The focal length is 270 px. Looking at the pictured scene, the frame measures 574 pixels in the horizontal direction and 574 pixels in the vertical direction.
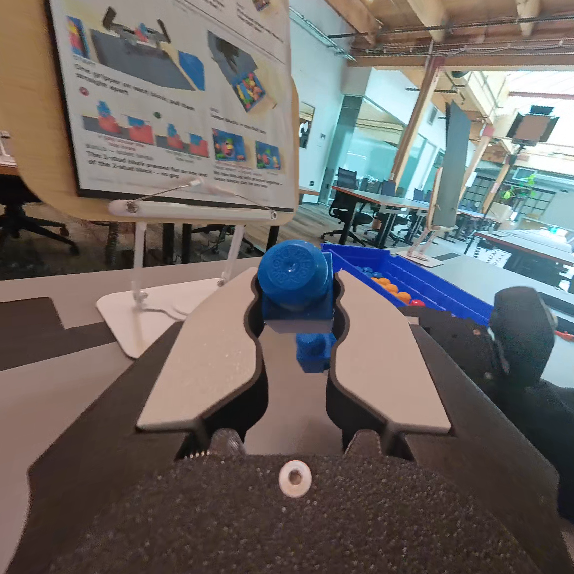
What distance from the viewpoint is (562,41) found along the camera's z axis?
3361mm

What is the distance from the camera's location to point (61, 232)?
218.1cm

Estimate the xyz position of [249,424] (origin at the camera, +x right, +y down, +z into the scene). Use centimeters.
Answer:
(-1.0, 3.8, 7.4)

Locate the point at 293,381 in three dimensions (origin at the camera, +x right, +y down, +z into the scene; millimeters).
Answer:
(10, 123, 344)

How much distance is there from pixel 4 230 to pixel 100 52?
2.085m

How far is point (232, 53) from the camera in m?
0.352

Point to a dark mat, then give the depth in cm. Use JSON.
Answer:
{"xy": [30, 333], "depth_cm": 32.9}

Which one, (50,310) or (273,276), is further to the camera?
(50,310)

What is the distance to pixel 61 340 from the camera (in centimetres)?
32.9

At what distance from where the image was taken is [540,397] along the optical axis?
261 millimetres

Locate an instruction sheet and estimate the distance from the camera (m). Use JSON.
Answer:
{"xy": [173, 86], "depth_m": 0.312}

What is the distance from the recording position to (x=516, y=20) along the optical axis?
316.5 centimetres

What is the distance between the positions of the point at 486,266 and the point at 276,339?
60.85 inches

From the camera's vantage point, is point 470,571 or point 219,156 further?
point 219,156

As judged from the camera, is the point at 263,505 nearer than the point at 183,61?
Yes

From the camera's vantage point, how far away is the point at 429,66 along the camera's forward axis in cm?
451.2

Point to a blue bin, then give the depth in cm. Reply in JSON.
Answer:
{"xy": [431, 284], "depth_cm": 57.3}

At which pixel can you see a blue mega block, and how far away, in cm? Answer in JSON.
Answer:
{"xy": [293, 284], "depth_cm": 9.8}

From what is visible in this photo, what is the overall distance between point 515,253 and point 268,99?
2906mm

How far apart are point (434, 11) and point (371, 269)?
5.435 metres

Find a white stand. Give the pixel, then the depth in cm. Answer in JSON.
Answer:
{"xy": [145, 312], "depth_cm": 40.2}

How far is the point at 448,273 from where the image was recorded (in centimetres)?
111.8
